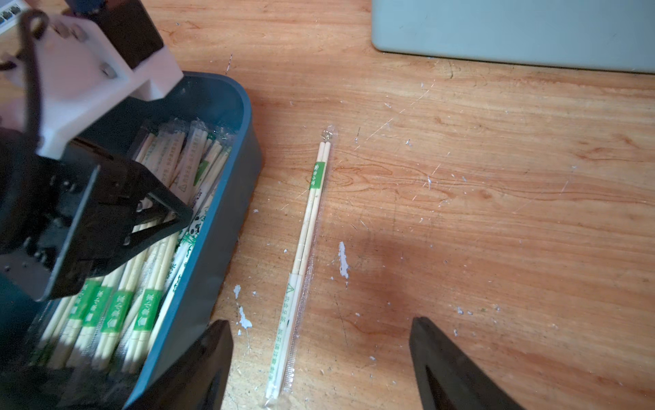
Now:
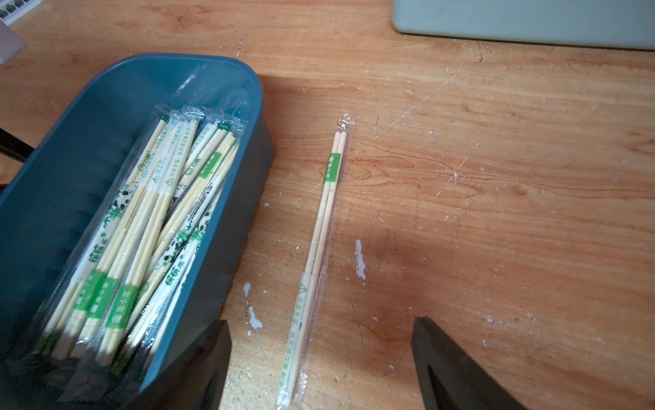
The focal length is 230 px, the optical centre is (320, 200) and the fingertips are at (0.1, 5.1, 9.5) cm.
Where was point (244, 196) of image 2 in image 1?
[234, 202]
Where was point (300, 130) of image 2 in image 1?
[287, 140]
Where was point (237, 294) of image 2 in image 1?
[227, 295]
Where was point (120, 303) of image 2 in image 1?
[115, 308]
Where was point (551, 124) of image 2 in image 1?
[512, 134]
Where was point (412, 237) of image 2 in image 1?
[390, 238]
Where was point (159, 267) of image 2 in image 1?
[152, 271]
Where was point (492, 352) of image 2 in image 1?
[462, 340]
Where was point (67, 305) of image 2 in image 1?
[62, 315]
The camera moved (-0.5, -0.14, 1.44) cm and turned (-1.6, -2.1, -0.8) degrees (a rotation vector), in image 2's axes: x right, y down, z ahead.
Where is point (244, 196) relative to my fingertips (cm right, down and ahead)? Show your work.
In image 1: (234, 202)
Lens distortion: small
Without the rotation = (234, 202) rotated by (1.6, 2.1, 0.8) degrees = (243, 194)
Parallax in y = 194 - 196 = -2 px, too small to triangulate
Depth: about 17.0 cm
Right of the camera = (x - centre x) * depth / focal length = (244 - 320) * 17.0 / 230 = -5.6 cm
Down from the camera = (y - centre y) * depth / focal length = (196 - 200) * 17.0 / 230 = -0.3 cm
From the fingertips = (right, down, depth) - fingertips = (-5.6, -0.3, 17.0) - (0.1, 5.1, 9.5) = (-5.7, -5.4, 7.5) cm
Between the fingers? no
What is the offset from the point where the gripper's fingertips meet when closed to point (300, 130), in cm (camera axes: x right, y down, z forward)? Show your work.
In image 1: (287, 140)
Lens distortion: small
Without the rotation = (287, 140) rotated by (1.6, 2.1, 0.8) degrees = (296, 133)
Parallax in x = 296 - 300 = -4 px, too small to triangulate
Depth: about 22.9 cm
Right of the camera: about -2.1 cm
Down from the camera: about -6.5 cm
From the fingertips = (right, down, depth) - fingertips = (-2.1, -6.5, 22.9) - (0.1, 5.1, 9.5) = (-2.2, -11.6, 13.4) cm
Between the fingers? no
